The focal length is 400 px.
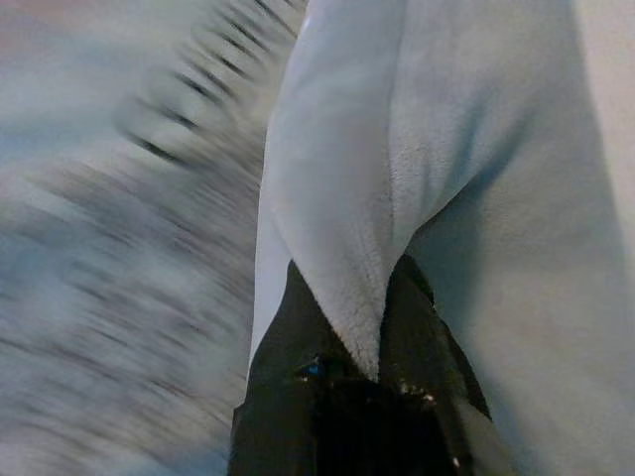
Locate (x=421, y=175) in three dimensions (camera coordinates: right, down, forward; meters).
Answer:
(0.022, -0.013, 0.085)

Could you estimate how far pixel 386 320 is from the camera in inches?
2.48

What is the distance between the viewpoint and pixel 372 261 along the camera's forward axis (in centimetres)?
6.7

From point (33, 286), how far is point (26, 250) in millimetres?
22

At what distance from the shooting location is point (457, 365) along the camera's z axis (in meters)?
0.062

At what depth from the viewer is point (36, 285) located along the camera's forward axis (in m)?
0.230

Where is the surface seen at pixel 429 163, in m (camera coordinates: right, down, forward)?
(0.024, -0.016, 0.088)

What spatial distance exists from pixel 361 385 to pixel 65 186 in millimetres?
272

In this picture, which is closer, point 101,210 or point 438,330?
point 438,330

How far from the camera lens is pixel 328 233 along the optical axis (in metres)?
0.069

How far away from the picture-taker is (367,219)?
0.231ft

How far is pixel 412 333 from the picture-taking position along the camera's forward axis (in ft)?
0.203

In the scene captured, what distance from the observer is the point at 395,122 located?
0.089 metres

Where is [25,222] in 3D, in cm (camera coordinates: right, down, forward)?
(-17.2, -0.9, 24.1)

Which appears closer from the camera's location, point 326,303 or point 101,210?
point 326,303

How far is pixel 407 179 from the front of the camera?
82 mm

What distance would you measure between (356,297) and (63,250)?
24.1 cm

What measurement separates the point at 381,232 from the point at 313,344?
23 mm

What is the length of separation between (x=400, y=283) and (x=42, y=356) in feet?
0.743
